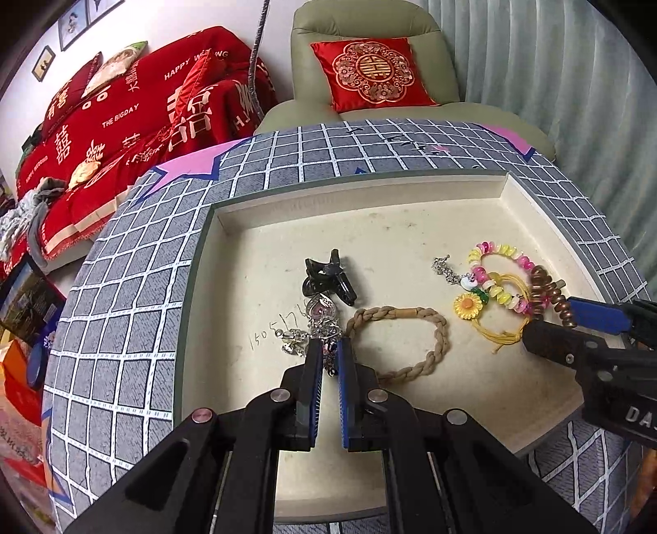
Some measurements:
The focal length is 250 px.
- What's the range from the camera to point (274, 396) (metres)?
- Maybe 0.078 metres.
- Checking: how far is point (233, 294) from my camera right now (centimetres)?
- The camera is 16.9 centimetres from point (233, 294).
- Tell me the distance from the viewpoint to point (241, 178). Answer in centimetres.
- I'd estimate 27.5 centimetres.
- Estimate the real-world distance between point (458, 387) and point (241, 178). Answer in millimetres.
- That's roughly 299 millimetres.
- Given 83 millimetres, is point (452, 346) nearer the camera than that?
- no
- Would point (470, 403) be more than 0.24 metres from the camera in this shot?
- no
